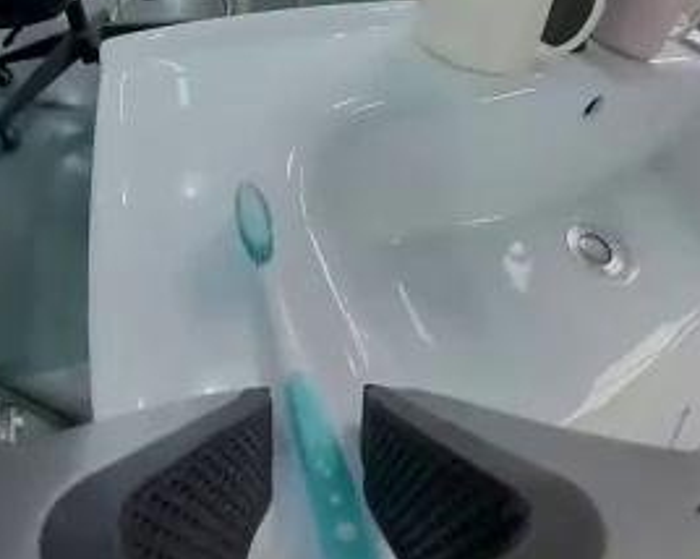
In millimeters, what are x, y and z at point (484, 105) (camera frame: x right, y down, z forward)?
(84, -103, 221)

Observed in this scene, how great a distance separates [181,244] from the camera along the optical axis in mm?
144

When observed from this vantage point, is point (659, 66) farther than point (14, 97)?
No

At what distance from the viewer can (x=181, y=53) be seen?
19.8 cm

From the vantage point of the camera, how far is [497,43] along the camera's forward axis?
0.207 metres

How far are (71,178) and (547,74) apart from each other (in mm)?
888

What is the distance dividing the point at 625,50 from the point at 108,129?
41.2 centimetres

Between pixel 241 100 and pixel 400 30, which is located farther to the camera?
pixel 400 30

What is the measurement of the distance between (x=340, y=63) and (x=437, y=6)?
72 mm

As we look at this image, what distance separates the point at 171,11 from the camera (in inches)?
46.08

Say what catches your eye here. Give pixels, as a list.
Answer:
- teal toothbrush [314, 463]

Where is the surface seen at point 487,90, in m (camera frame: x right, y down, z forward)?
(0.088, -0.115, 0.223)

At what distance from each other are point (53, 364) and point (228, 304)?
59.9 centimetres

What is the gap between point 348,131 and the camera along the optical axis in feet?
0.626

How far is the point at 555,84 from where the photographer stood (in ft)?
0.782

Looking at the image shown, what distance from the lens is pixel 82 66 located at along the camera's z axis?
0.928m

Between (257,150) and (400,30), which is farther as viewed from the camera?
(400,30)

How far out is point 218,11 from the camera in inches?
46.98
